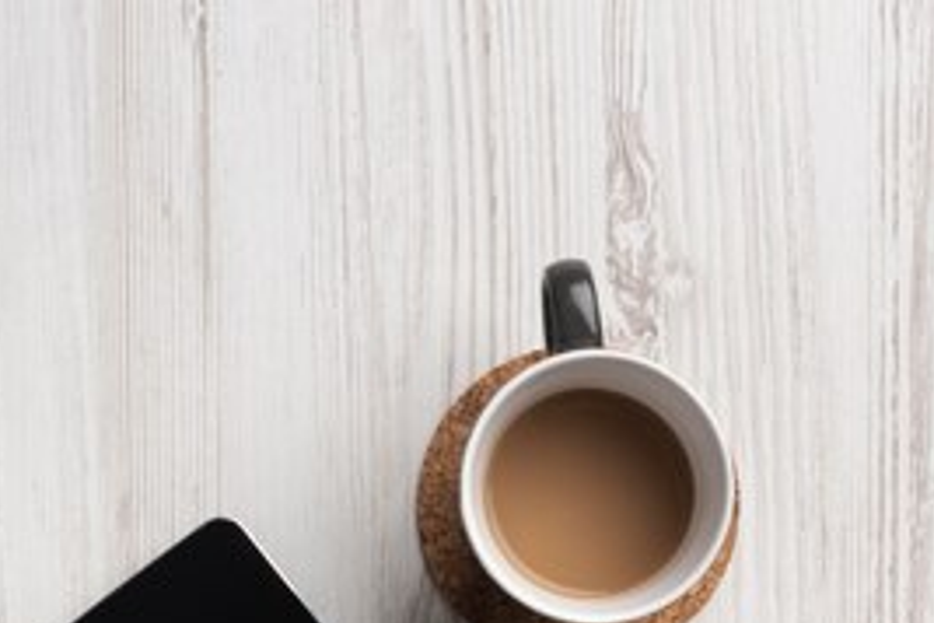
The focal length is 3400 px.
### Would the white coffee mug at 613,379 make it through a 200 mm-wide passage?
Yes

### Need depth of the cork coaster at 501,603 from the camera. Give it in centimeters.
I'd estimate 103.0 cm.

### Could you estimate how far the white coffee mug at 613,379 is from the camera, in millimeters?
Roughly 1018 mm from the viewpoint.

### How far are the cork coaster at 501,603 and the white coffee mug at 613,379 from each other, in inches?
Straight line: 3.0 in.

